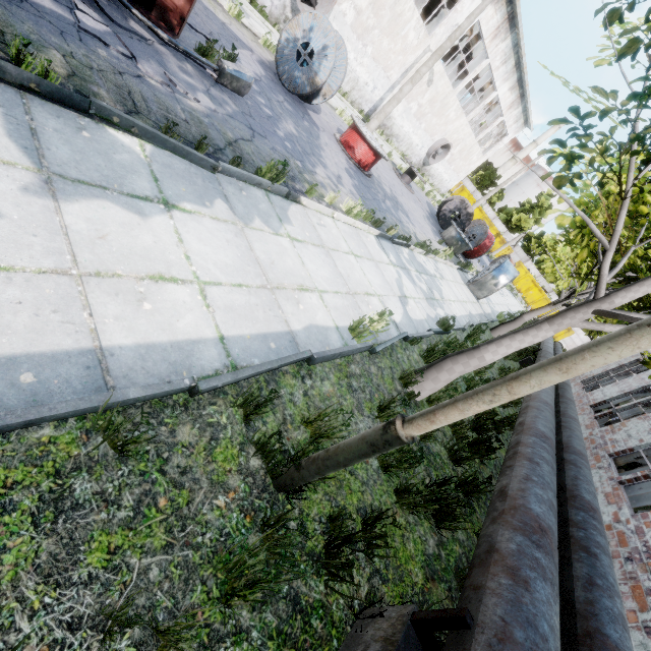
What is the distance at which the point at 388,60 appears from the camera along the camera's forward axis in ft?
61.8

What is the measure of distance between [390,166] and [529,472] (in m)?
18.8

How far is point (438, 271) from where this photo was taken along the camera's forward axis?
12.5 m

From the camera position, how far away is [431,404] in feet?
17.9

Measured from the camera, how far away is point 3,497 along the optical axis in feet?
5.13

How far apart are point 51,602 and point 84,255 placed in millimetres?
2163

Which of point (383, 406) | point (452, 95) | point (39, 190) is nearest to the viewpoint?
point (39, 190)

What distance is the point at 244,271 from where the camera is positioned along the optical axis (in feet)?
12.6

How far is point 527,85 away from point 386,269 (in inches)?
1153

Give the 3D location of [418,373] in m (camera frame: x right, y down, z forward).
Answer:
(1.47, 0.77, 5.16)

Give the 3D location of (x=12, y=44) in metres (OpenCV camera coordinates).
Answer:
(-2.81, -2.52, 2.92)

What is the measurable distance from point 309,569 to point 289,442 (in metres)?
0.95

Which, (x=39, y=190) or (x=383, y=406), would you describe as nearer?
(x=39, y=190)

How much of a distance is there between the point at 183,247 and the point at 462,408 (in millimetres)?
2982

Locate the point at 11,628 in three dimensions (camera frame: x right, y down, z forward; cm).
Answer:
(-134, 129, 138)

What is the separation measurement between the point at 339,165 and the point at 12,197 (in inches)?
358

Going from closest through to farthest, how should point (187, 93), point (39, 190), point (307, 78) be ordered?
point (39, 190), point (187, 93), point (307, 78)

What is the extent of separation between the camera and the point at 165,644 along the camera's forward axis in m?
1.66

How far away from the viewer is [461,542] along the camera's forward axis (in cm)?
406

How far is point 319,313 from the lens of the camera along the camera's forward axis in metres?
4.55

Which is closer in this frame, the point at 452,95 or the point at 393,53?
the point at 393,53

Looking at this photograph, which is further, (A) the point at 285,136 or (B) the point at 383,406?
(A) the point at 285,136

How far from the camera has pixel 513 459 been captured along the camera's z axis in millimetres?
3971
